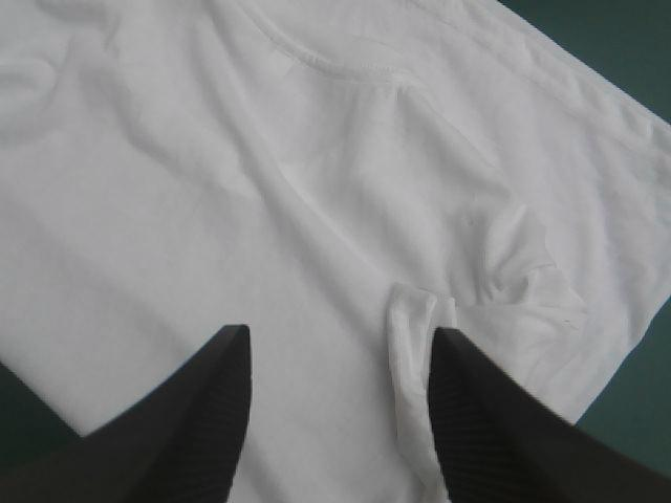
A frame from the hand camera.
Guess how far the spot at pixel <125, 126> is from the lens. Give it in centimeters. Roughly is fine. ~31 centimeters.
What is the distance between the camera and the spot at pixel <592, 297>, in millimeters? ~262 millimeters.
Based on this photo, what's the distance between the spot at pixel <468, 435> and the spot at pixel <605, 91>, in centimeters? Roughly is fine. ~26 centimeters.
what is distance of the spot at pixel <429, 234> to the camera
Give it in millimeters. ~276 millimeters.
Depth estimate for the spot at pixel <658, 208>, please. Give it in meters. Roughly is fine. ~0.27 meters.
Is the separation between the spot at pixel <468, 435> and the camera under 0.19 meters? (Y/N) Y.
